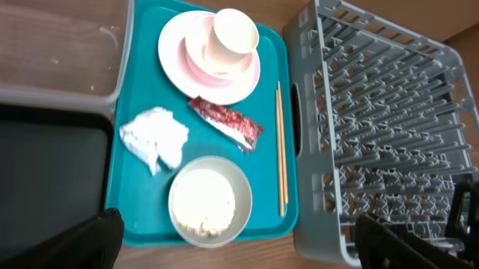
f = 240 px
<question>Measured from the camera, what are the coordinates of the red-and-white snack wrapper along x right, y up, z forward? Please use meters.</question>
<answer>(-0.017, 0.022, 0.399)</answer>
